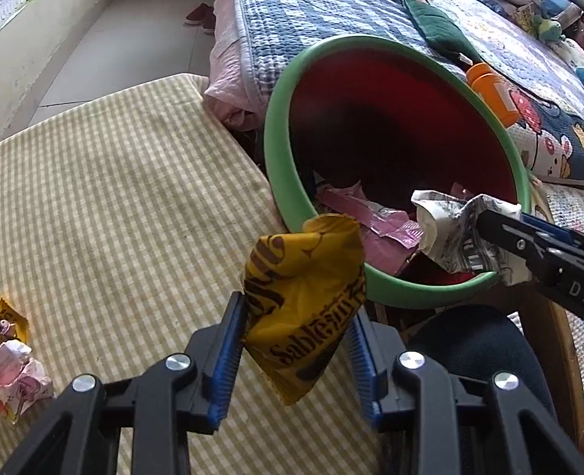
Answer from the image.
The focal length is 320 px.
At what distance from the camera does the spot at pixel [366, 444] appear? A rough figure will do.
around 21 centimetres
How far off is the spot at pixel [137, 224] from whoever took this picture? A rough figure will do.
around 26 centimetres
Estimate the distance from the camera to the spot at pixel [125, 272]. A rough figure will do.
around 24 centimetres
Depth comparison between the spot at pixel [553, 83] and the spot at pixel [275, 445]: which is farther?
the spot at pixel [553, 83]
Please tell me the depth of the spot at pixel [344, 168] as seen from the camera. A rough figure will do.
around 38 centimetres
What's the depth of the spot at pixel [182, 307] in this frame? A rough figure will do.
around 24 centimetres
